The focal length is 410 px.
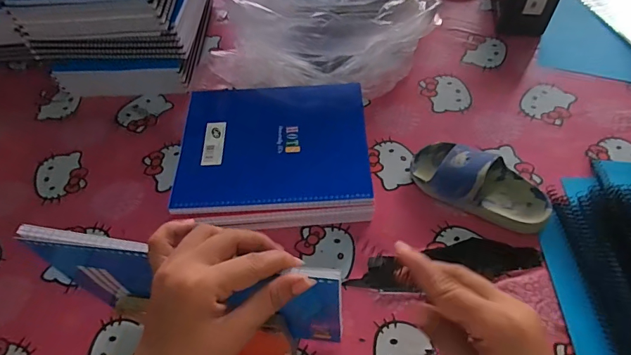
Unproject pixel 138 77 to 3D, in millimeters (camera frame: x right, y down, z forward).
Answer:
(-299, -168, 687)

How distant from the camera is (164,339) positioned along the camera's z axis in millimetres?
243

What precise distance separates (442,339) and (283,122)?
376mm

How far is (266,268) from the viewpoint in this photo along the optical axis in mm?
272

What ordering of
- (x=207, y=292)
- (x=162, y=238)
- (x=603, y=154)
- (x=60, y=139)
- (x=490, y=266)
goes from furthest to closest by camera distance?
(x=60, y=139) > (x=603, y=154) > (x=490, y=266) > (x=162, y=238) > (x=207, y=292)

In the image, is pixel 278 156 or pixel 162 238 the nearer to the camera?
pixel 162 238

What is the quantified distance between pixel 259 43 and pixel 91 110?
1.014ft

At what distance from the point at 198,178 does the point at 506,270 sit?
1.308ft

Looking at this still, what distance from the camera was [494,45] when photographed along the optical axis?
0.71m

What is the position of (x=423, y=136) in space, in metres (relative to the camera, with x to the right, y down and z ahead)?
(0.161, -0.062, 0.608)

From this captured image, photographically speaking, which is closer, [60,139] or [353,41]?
[353,41]

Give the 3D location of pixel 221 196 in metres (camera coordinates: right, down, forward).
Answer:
(-0.118, 0.024, 0.510)

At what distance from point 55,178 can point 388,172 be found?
19.22 inches

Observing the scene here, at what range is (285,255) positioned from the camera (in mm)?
282

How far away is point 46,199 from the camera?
58.5 cm

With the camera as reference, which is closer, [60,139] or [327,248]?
[327,248]

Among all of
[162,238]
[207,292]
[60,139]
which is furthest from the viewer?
[60,139]

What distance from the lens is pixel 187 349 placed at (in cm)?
24.1

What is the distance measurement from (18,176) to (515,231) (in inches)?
27.64

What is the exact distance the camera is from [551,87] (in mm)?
651

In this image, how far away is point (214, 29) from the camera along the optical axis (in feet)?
2.49

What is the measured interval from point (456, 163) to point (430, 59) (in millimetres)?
258

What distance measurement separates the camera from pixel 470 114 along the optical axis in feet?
2.06
